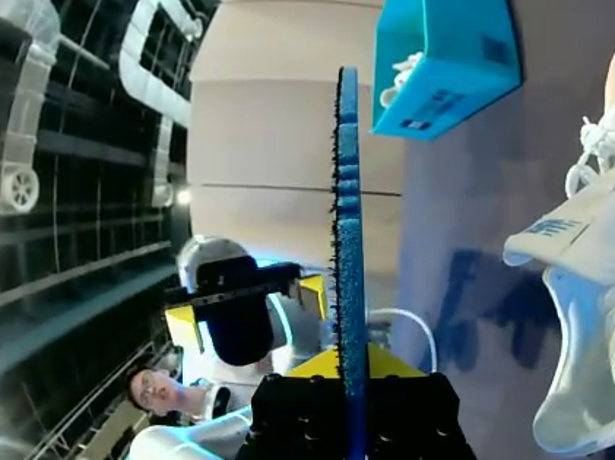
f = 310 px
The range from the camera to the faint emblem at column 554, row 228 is 0.10 metres.
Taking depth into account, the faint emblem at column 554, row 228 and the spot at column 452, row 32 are 0.32 metres apart.
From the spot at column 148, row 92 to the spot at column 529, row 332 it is 6.66 metres.
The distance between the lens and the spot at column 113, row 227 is 5.48 metres.
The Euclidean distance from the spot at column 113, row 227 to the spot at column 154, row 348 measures 3.13 metres.
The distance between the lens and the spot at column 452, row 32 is 0.29 metres.
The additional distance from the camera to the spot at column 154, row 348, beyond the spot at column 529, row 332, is 6.31 metres.
